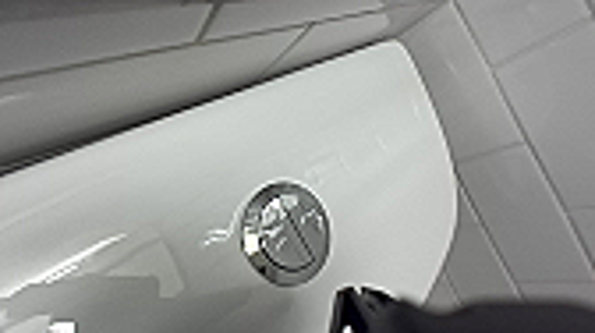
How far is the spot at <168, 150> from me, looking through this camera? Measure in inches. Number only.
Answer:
7.4
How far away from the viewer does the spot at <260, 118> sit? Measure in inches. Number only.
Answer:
8.9
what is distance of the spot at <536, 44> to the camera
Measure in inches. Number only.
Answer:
11.5
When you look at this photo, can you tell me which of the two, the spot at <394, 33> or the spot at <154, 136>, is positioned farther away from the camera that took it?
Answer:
spot at <394, 33>
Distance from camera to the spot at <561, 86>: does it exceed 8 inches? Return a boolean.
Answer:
true
